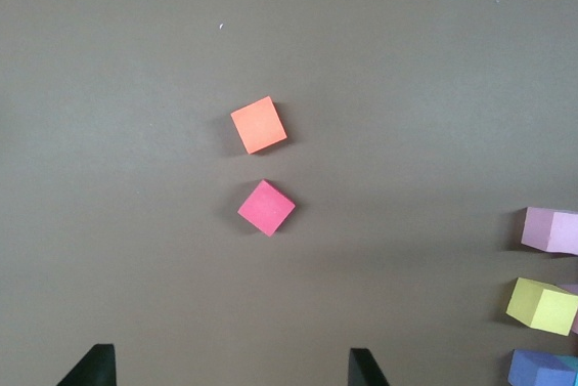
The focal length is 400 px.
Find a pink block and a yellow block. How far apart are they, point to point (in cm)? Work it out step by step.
Pink block: at (267, 208), depth ≈ 57.0 cm
Yellow block: at (539, 305), depth ≈ 58.8 cm
Difference in the image plane ≈ 43.3 cm
Depth difference = 58.8 − 57.0 = 1.8 cm
Total distance = √(difference in the image plane² + depth difference²) = √(43.3² + 1.8²) = 43.3 cm
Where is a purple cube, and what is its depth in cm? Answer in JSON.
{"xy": [544, 380], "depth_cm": 60.7}
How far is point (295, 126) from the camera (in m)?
0.610
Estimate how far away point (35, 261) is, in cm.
64.9
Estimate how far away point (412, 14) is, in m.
0.582
